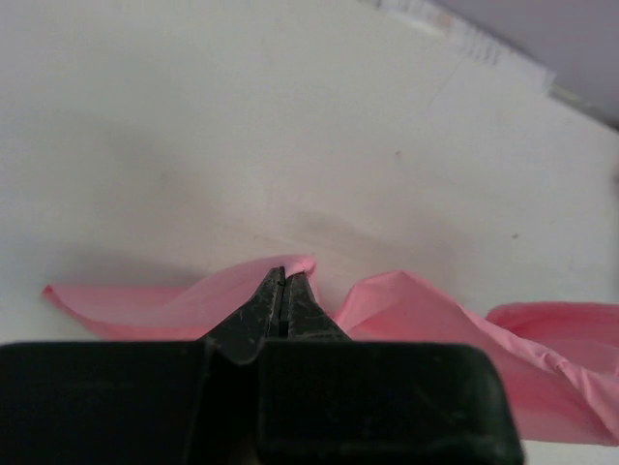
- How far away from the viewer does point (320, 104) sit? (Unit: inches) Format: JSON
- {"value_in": 17.0}
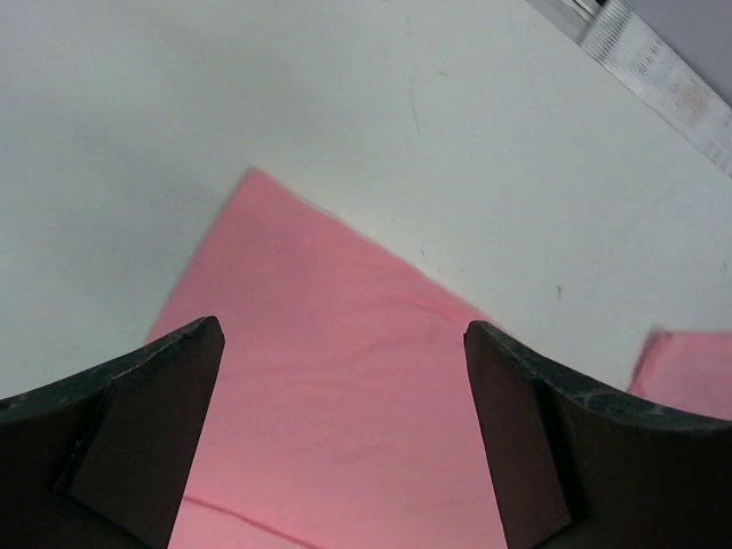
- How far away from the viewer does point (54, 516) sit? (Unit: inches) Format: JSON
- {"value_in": 2.9}
